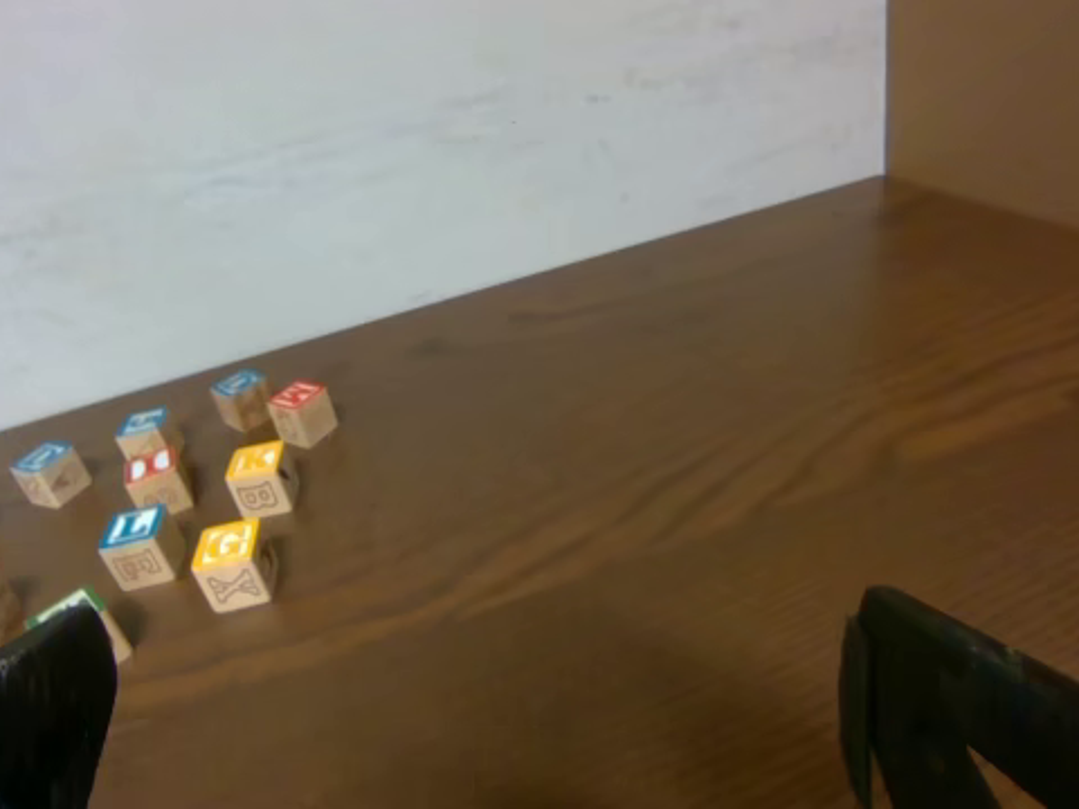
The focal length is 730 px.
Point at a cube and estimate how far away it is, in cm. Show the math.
Position in the image: (144, 549)
Endpoints: (133, 510), (151, 584)
Size in the image = √((151 − 133)² + (584 − 510)²) = 76 px
True size ≈ 4.0 cm
Distance = focal length × true size / size in the image = 730 × 4.0 / 76 = 38.4 cm
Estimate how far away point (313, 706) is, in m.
0.299
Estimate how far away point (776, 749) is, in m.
0.245
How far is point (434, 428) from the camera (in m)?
0.461
